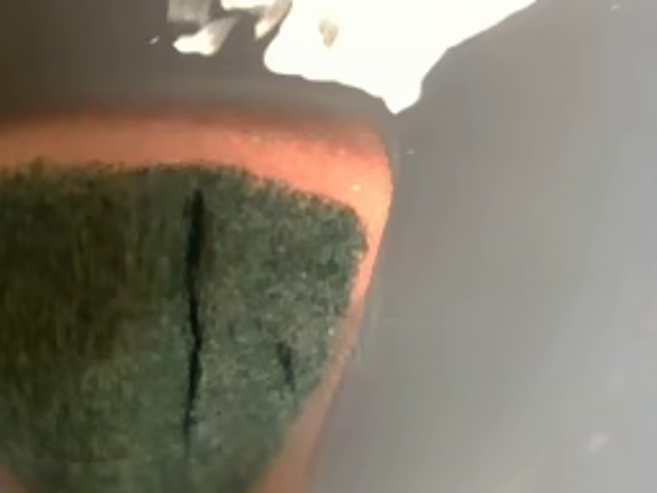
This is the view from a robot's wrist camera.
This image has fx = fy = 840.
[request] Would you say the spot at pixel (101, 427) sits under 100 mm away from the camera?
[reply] Yes.
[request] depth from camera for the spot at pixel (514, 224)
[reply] 102 mm.
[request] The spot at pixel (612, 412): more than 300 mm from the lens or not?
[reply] No.
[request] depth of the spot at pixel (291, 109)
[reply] 93 mm.
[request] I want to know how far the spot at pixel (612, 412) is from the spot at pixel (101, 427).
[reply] 63 mm.
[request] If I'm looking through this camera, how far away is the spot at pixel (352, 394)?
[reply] 104 mm.
